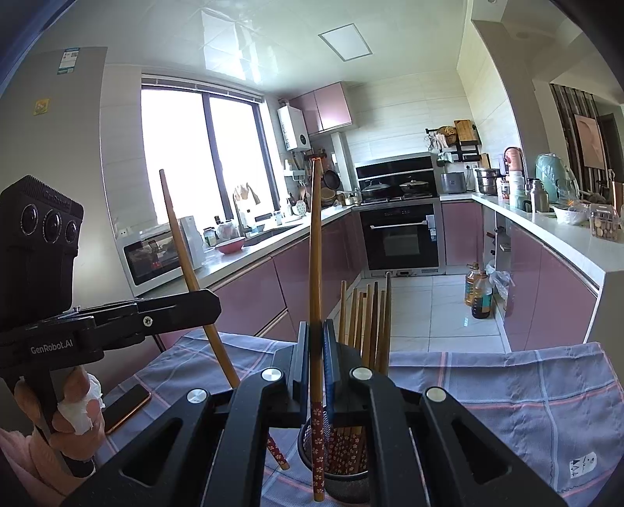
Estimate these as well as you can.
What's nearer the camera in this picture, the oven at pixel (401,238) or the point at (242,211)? the point at (242,211)
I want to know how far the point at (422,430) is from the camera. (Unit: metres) 0.06 metres
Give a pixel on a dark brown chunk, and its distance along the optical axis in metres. I'd need a view that shows the dark brown chunk, and this one doesn't.
